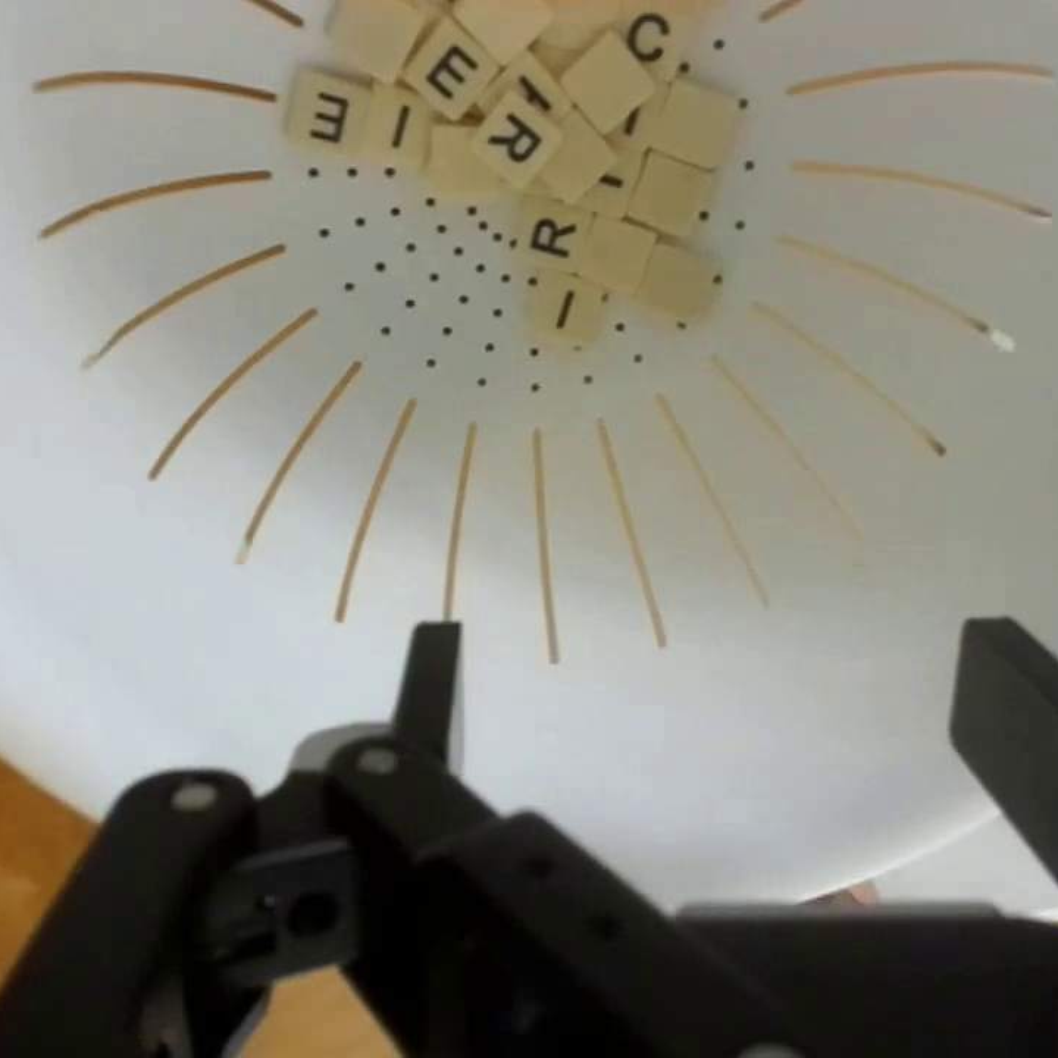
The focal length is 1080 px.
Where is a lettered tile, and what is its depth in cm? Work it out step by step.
Position in the image: (520, 137)
Edges: (492, 169), (541, 110)
Span in the image = √((541 - 492)² + (169 - 110)²) = 77 px
True span ≈ 2.0 cm
Depth = focal length × true span / span in the image = 1080 × 2.0 / 77 = 28.1 cm
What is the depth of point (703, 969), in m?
0.079
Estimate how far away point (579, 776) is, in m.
0.251
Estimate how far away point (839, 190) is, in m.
0.276
